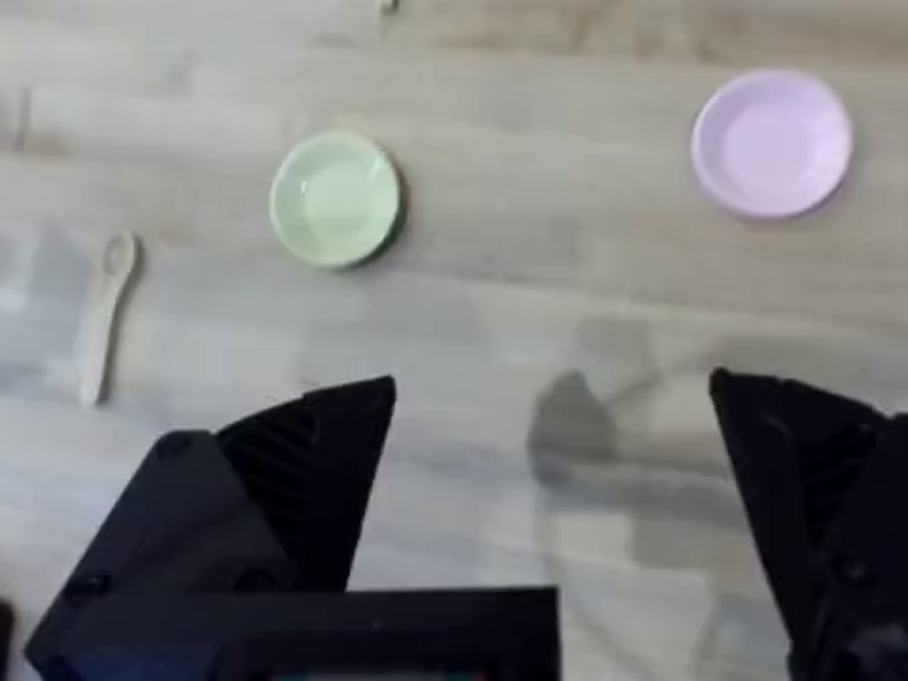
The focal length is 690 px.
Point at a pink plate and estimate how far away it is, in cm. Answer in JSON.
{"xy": [772, 140], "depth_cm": 36.4}
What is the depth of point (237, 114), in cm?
42.5
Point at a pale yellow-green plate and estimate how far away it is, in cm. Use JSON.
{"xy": [335, 190], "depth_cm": 40.5}
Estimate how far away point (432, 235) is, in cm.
39.8
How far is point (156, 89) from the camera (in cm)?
43.6
